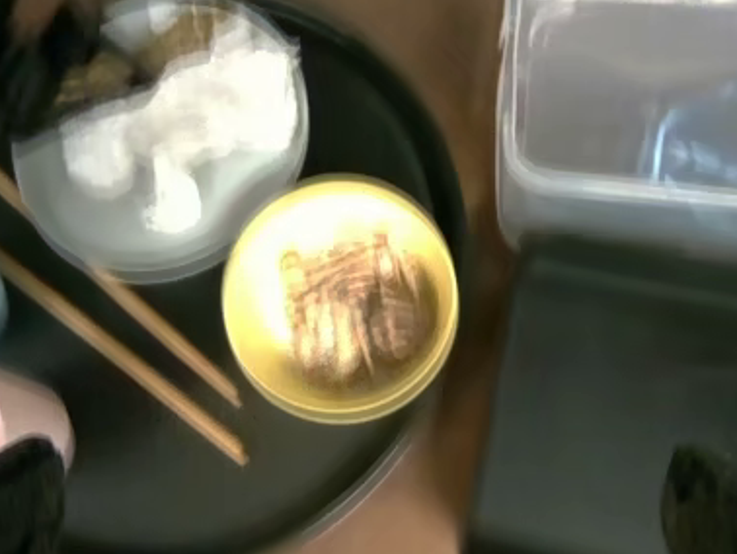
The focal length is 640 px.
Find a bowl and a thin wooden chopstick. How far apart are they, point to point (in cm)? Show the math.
Bowl: at (340, 203), depth ≈ 34.9 cm
Thin wooden chopstick: at (45, 297), depth ≈ 38.4 cm
Difference across the image ≈ 18.9 cm
Depth difference = 38.4 - 34.9 = 3.5 cm
Total distance = sqrt(difference across the image^2 + depth difference^2) = sqrt(18.9^2 + 3.5^2) = 19.2 cm
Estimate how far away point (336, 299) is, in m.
0.351
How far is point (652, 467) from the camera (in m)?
0.332
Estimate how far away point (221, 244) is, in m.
0.374
